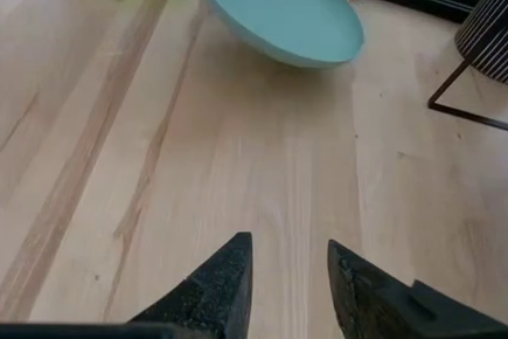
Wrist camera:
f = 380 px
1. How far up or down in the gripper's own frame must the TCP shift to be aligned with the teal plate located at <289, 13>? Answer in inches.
Move 3.3 inches up.
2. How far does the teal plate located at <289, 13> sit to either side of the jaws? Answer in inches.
Best guess: 1.4 inches to the right.
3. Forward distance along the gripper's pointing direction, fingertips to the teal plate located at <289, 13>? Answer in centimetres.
40.1 centimetres ahead.
